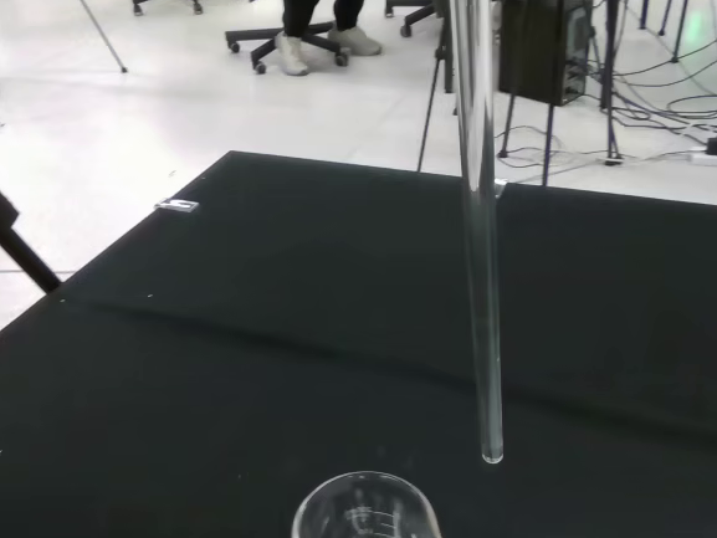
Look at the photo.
[INFO] depth of point x=462, y=333: 0.6 metres.
[INFO] straight-line distance point x=254, y=86 to point x=390, y=13: 1.1 metres.
[INFO] point x=677, y=170 depth: 2.4 metres.
